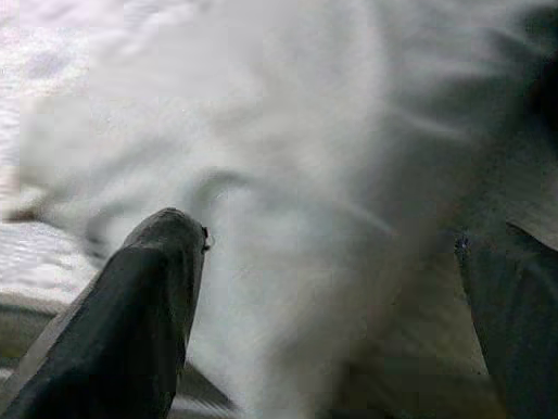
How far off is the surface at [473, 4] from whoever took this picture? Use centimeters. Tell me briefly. In camera coordinates, the surface at [473, 4] has a depth of 31.7 centimeters.
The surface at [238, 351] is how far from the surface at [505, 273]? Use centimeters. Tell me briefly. From the surface at [505, 273] to the surface at [238, 351] it is 11.8 centimeters.
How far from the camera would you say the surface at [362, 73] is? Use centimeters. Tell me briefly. The depth of the surface at [362, 73] is 24.7 centimeters.
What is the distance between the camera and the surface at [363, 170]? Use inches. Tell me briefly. Measured from the camera, the surface at [363, 170] is 7.7 inches away.
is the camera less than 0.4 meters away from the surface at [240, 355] yes
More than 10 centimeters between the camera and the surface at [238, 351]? yes
